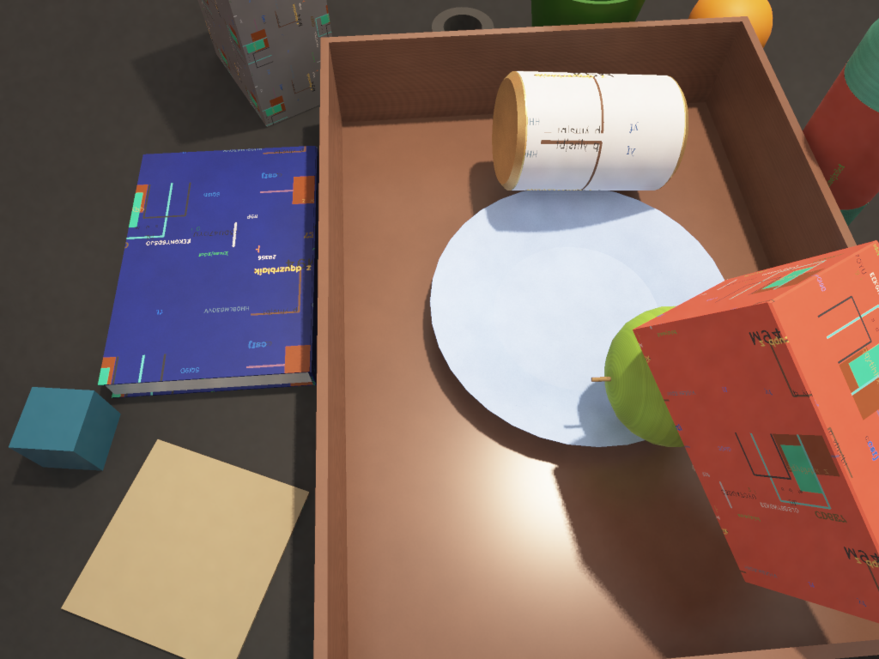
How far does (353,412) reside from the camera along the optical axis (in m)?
0.395

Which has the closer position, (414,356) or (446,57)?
(414,356)

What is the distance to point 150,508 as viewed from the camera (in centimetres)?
36.8

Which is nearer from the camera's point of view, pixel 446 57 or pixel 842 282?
pixel 842 282

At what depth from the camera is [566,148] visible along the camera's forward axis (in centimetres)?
39.9

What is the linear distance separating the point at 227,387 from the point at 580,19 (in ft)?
1.143

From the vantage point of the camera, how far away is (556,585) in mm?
348

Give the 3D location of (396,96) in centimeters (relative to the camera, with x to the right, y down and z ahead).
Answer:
(-3.3, -17.5, 49.4)

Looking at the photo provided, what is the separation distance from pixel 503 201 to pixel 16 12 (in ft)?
1.567

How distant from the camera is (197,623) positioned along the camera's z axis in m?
0.339

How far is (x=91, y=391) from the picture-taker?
366mm

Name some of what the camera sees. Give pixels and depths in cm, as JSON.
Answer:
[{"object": "tile", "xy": [189, 554], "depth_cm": 35.6}, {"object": "can", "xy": [588, 131], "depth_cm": 39.6}]

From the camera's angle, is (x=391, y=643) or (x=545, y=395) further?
(x=545, y=395)

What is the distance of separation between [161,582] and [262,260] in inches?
7.82

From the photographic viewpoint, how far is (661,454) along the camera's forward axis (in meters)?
0.383

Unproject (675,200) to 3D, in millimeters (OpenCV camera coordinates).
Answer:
(170, -93, 475)

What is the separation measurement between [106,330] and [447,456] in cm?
23.6

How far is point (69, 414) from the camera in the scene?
1.179 ft
